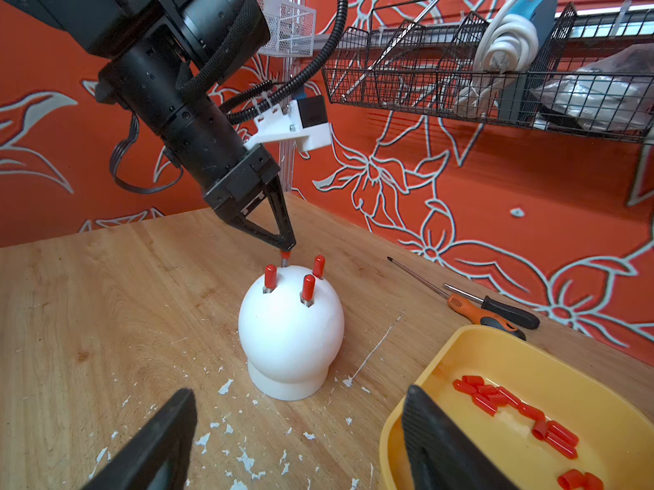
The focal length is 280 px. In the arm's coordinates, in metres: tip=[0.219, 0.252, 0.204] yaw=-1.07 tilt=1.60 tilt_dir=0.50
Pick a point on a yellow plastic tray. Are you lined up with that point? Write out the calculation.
Yellow plastic tray: at (622, 448)
Where the gripper would land if it went straight down: below the image
Offset right in the image ~ 0.309 m
Offset up in the image ~ 0.094 m
Image right, in the arm's axes = (cos(yaw), sin(yaw)) = (cos(-1.07), sin(-1.07)) = (0.480, -0.877)
Image up, in the arm's axes = (-sin(yaw), cos(yaw)) = (0.877, 0.480)
Move = offset right * image right + offset up * image up = 0.309 * (0.480, -0.877) + 0.094 * (0.877, 0.480) = (0.231, -0.226) m
Goal = tip + move = (0.219, 0.252) + (0.231, -0.226) = (0.450, 0.026) m
Length of the move = sqrt(0.231**2 + (-0.226)**2) = 0.323 m
Lined up (within 0.02 m)? 0.323 >= 0.02, so no
